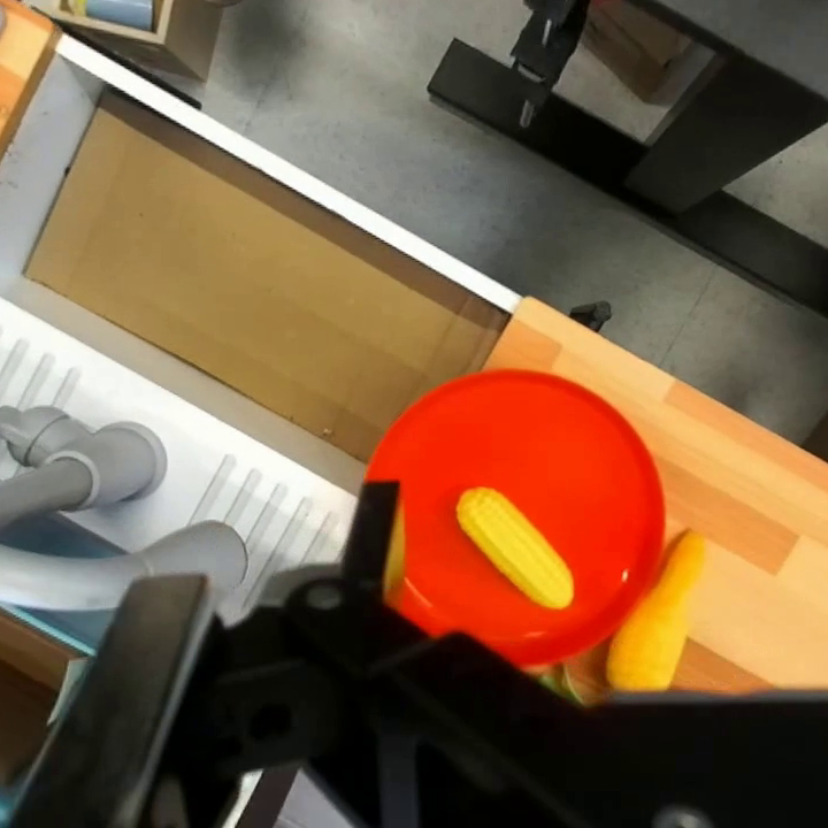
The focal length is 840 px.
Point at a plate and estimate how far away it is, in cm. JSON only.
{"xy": [492, 424], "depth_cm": 52.2}
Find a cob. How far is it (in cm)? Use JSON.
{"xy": [516, 550], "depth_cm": 51.4}
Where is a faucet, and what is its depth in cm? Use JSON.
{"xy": [33, 581], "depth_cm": 36.3}
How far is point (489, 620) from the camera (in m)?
0.532
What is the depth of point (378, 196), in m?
1.129
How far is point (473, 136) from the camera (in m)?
1.117
